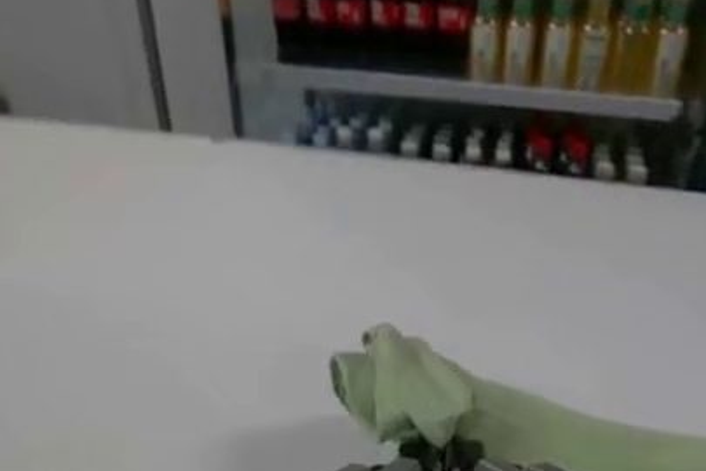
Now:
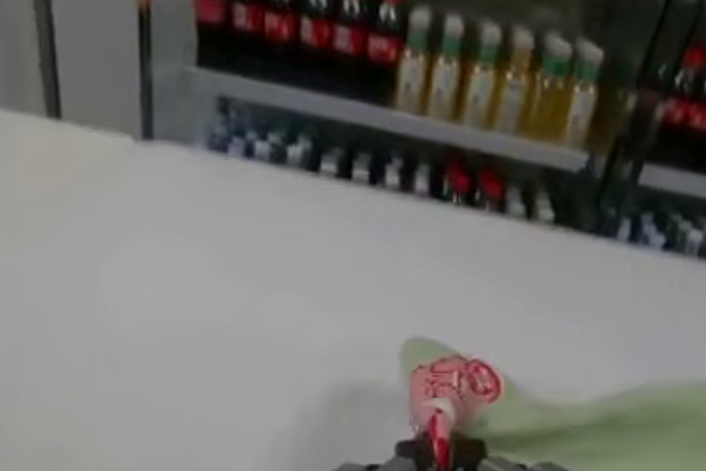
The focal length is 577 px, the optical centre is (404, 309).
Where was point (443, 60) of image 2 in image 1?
[516, 21]
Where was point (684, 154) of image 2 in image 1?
out of view
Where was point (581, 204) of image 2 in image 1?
[677, 156]
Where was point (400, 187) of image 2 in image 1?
[481, 159]
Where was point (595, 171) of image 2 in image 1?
[691, 118]
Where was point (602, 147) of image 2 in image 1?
[697, 91]
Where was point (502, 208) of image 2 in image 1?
[589, 170]
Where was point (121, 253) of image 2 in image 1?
[195, 245]
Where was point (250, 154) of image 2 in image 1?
[333, 142]
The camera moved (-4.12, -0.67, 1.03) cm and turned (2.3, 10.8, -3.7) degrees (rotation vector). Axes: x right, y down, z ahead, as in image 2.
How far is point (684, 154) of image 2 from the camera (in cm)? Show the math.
In image 1: out of view, so can't triangulate
Estimated depth ≈ 126.0 cm
